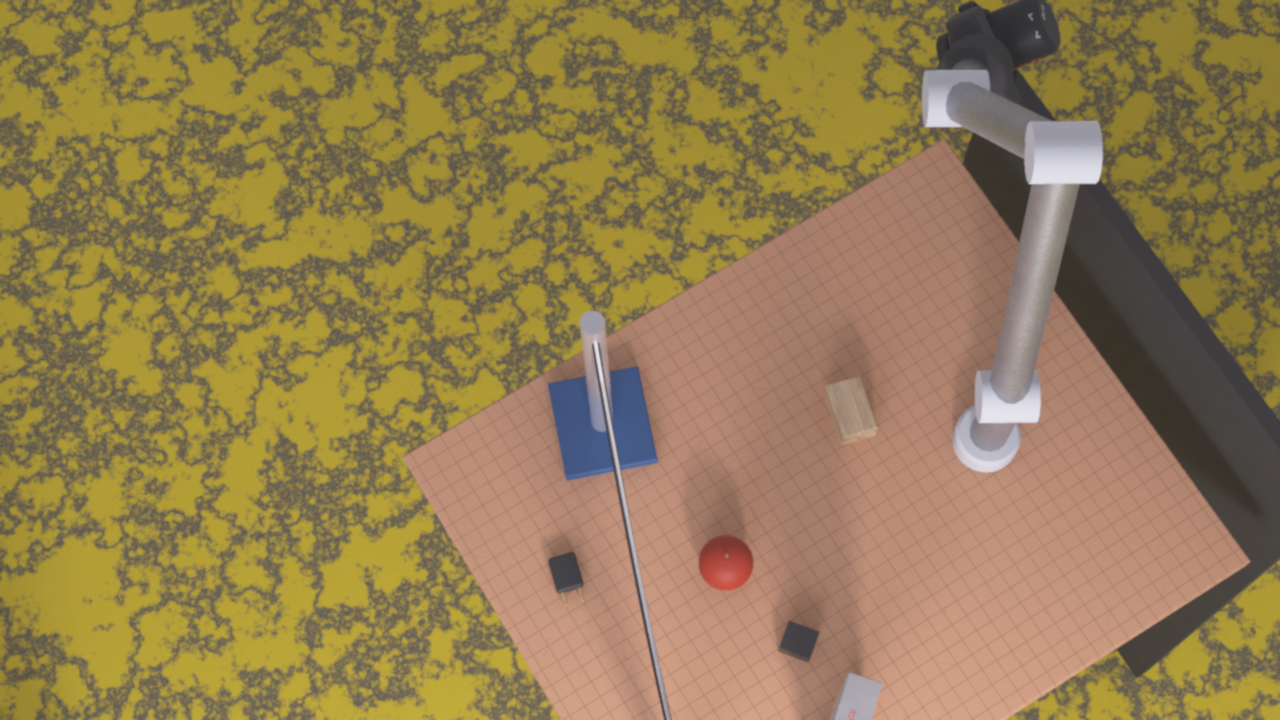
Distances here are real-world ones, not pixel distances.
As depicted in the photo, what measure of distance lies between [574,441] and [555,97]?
125.0cm

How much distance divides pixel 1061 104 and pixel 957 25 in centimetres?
136.3

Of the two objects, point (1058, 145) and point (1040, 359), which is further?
point (1040, 359)

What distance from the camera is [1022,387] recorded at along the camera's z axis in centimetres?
226.0

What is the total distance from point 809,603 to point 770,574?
0.178ft

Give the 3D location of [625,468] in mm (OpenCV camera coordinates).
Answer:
(-17, 124, 2464)

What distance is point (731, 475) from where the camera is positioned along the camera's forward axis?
2466 millimetres

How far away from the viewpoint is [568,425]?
8.109 ft

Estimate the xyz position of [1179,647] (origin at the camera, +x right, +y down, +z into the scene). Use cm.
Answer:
(82.2, 43.8, 329.5)

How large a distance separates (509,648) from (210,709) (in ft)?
1.515

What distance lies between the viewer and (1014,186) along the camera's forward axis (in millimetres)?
2646

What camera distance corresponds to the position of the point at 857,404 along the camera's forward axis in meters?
2.454

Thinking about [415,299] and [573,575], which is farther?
[415,299]

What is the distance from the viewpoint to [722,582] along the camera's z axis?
238.2 cm

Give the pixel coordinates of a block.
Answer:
[850, 410]

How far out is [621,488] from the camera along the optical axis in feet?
7.255

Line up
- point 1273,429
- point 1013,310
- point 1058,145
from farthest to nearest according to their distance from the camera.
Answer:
point 1273,429 > point 1013,310 > point 1058,145

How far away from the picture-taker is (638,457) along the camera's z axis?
2459mm
